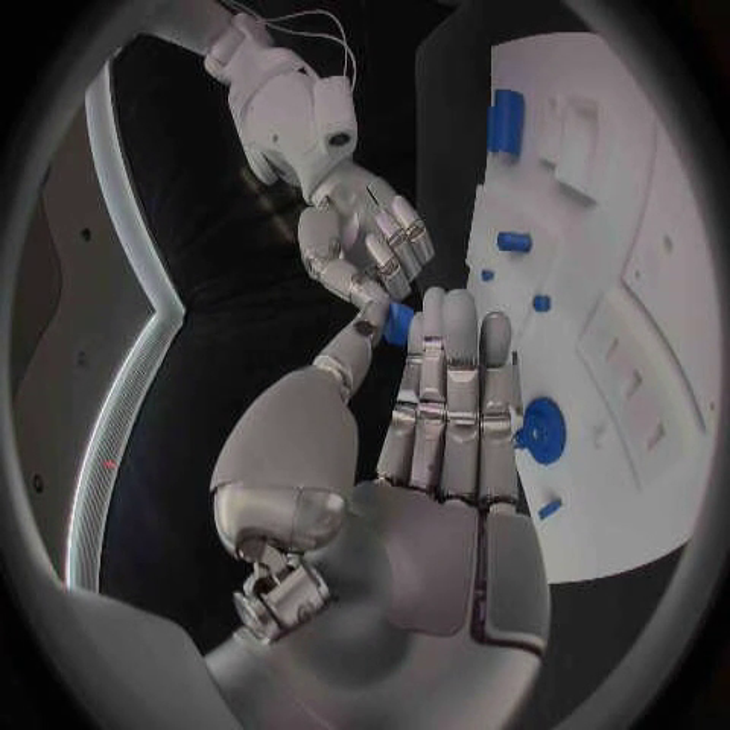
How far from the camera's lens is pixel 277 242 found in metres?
1.07

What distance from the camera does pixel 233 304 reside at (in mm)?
1189

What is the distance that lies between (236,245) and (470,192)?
1255mm

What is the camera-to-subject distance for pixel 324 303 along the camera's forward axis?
1.12 m

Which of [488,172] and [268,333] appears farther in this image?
[268,333]

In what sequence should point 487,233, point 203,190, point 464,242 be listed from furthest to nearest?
point 203,190 > point 464,242 > point 487,233

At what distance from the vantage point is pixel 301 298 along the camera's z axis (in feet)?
3.78

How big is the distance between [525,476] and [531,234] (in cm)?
24.1

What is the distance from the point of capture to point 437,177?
1.279 feet

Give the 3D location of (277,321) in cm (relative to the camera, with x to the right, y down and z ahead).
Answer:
(-49.1, -19.4, 106.6)

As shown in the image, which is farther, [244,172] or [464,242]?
[244,172]

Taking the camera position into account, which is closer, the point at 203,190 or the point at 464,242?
the point at 464,242

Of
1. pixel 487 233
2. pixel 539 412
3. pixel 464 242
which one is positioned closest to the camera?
pixel 539 412

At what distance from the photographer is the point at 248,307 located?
115.4 centimetres

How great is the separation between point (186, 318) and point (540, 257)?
6.087 feet

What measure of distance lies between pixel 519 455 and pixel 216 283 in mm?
1622

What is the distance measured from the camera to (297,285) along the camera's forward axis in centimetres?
122.4

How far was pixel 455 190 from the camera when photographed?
1.082ft

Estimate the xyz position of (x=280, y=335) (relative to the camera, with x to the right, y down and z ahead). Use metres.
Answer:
(-0.446, -0.127, 1.013)

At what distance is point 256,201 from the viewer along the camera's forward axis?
888 mm

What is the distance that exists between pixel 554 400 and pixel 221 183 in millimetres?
1388

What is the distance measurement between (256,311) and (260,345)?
26.4 cm

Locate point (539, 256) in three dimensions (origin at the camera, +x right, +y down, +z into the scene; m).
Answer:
(0.168, -0.087, 0.154)
